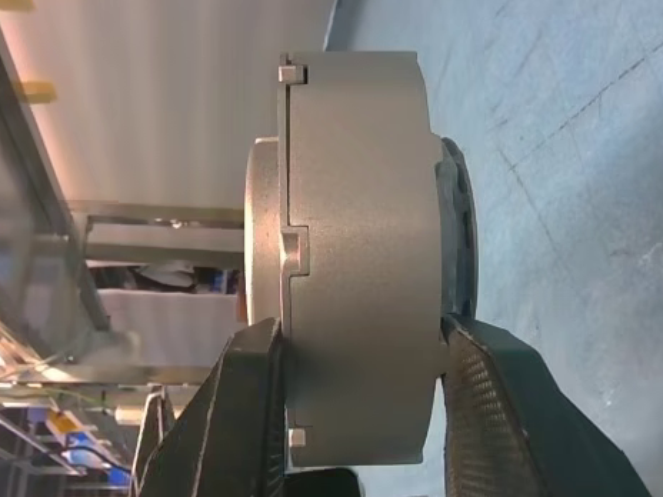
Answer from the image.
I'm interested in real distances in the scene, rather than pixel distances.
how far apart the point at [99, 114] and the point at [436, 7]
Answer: It's about 0.679 m.
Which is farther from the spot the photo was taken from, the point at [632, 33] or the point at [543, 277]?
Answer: The point at [543, 277] lies farther out.
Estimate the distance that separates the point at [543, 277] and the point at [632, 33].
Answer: Just about 0.089 m.
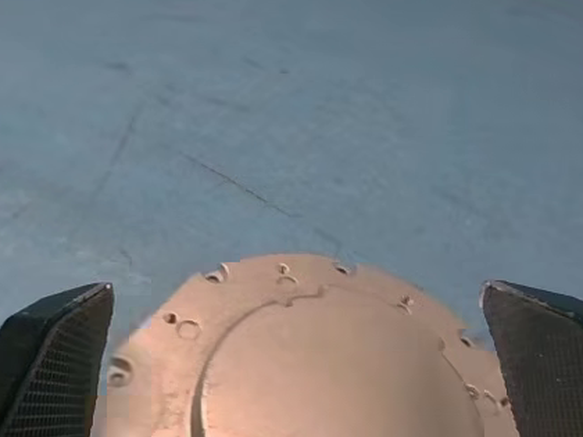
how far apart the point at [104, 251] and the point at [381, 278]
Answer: It's about 0.111 m.
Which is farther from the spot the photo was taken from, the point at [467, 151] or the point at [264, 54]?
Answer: The point at [264, 54] lies farther out.
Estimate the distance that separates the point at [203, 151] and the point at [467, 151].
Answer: Just about 0.118 m.
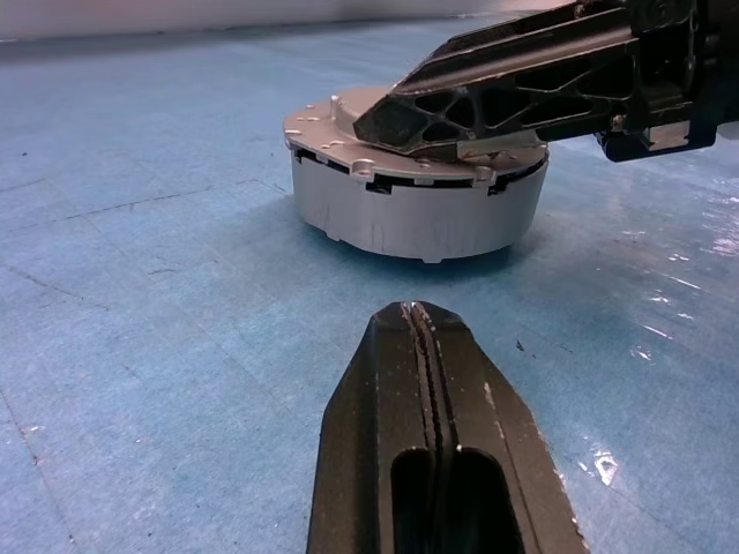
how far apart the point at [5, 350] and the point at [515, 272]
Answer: It's about 0.163 m.
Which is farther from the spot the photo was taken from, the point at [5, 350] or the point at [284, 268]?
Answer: The point at [284, 268] lies farther out.
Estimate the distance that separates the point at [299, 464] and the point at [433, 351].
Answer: Just about 0.047 m.
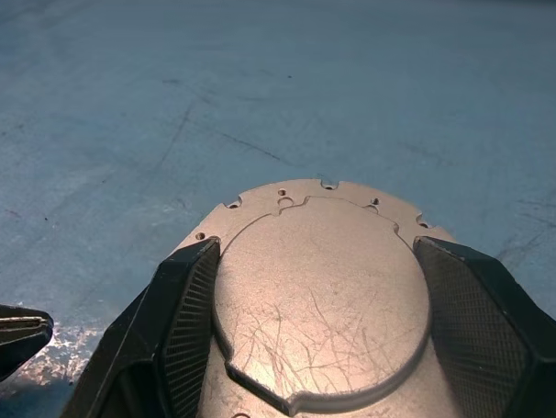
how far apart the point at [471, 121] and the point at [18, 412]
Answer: It's about 0.263 m.
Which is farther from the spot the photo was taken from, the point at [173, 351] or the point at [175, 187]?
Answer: The point at [175, 187] lies farther out.
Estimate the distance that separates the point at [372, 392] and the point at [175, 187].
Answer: Just about 0.146 m.
